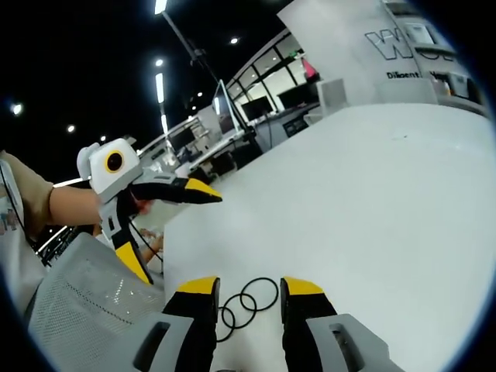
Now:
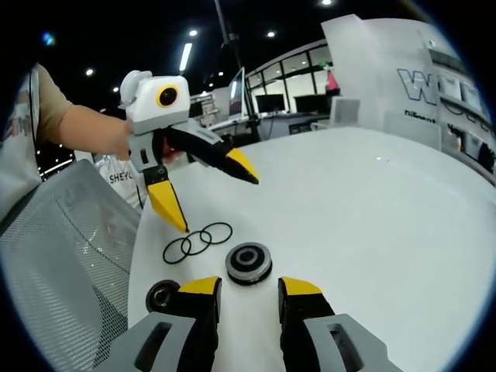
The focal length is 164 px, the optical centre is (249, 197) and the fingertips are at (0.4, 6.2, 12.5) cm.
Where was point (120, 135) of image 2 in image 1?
[95, 206]
